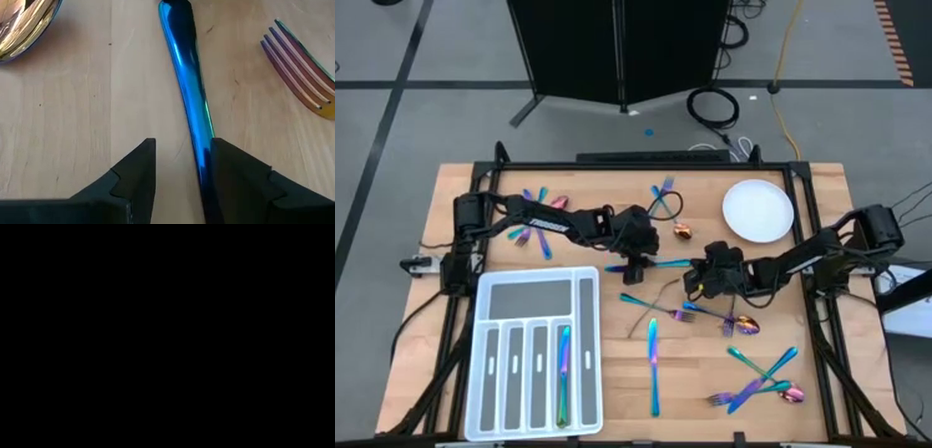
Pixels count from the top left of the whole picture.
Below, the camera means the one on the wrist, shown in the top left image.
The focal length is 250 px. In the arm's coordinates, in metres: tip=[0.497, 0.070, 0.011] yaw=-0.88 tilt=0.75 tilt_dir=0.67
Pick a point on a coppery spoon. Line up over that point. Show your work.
Coppery spoon: at (15, 15)
Spot straight below the gripper: (186, 154)
Error right in the image ≈ -0.086 m
Error up in the image ≈ 0.066 m
Image right, in the arm's axes = (cos(yaw), sin(yaw)) = (cos(-0.88), sin(-0.88)) = (0.637, -0.771)
Image up, in the arm's axes = (-sin(yaw), cos(yaw)) = (0.771, 0.637)
Move = error right × image right + error up × image up = -0.086 × (0.637, -0.771) + 0.066 × (0.771, 0.637) = (-0.004, 0.108) m
Target = tip + move = (0.497, 0.070) + (-0.004, 0.108) = (0.493, 0.178) m
Length of the move = √((-0.004)² + 0.108²) = 0.108 m
Already lined up (within 0.02 m)? 0.108 ≥ 0.02, so no
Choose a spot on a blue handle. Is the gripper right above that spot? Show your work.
Blue handle: at (188, 96)
Spot straight below the gripper: (186, 154)
Error right in the image ≈ 0.002 m
Error up in the image ≈ 0.027 m
Image right, in the arm's axes = (cos(yaw), sin(yaw)) = (cos(-0.88), sin(-0.88)) = (0.637, -0.771)
Image up, in the arm's axes = (-sin(yaw), cos(yaw)) = (0.771, 0.637)
Move = error right × image right + error up × image up = 0.002 × (0.637, -0.771) + 0.027 × (0.771, 0.637) = (0.022, 0.016) m
Target = tip + move = (0.497, 0.070) + (0.022, 0.016) = (0.519, 0.086) m
Length of the move = √(0.022² + 0.016²) = 0.027 m
Lined up (within 0.02 m)? 0.027 ≥ 0.02, so no
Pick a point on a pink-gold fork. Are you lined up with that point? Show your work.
Pink-gold fork: at (316, 89)
Spot straight below the gripper: (186, 154)
Error right in the image ≈ 0.063 m
Error up in the image ≈ 0.027 m
Image right, in the arm's axes = (cos(yaw), sin(yaw)) = (cos(-0.88), sin(-0.88)) = (0.637, -0.771)
Image up, in the arm's axes = (-sin(yaw), cos(yaw)) = (0.771, 0.637)
Move = error right × image right + error up × image up = 0.063 × (0.637, -0.771) + 0.027 × (0.771, 0.637) = (0.061, -0.031) m
Target = tip + move = (0.497, 0.070) + (0.061, -0.031) = (0.558, 0.039) m
Length of the move = √(0.061² + (-0.031)²) = 0.068 m
Lined up (within 0.02 m)? 0.068 ≥ 0.02, so no
